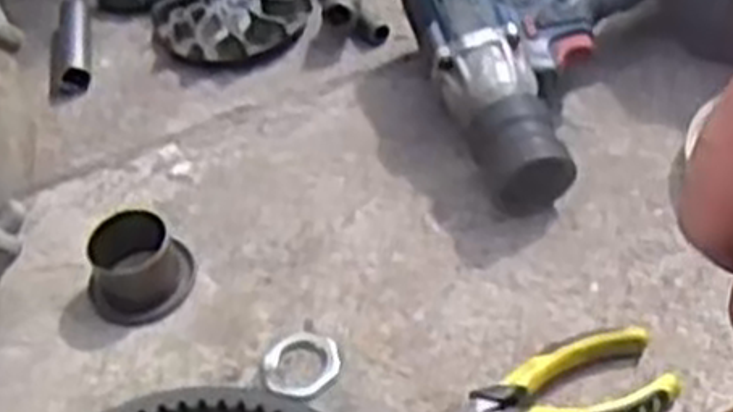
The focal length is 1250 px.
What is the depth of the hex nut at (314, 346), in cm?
65.2
